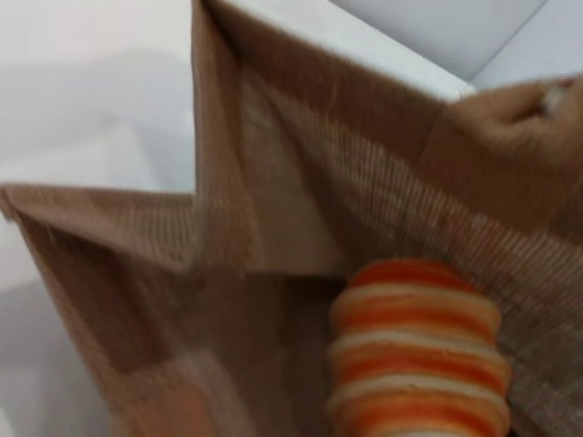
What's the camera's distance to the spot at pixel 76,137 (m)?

0.27 meters

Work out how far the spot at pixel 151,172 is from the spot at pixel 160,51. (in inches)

5 inches

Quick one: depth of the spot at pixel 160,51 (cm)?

36 centimeters

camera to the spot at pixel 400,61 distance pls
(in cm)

61 centimeters

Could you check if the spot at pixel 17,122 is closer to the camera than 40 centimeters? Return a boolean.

True

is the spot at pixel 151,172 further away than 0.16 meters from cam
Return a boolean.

True

